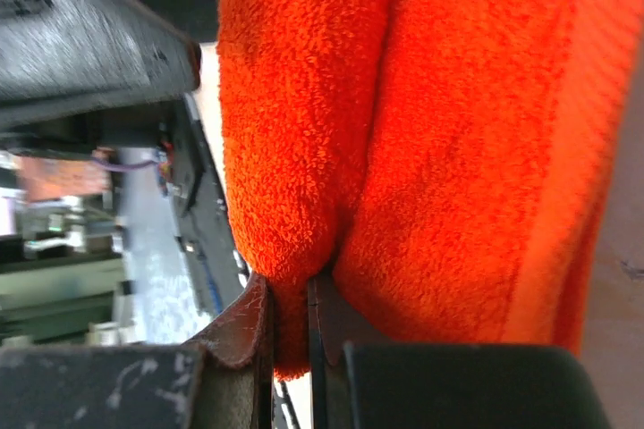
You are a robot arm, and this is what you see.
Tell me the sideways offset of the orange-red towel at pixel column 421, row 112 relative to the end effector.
Roughly 3.3 centimetres right.
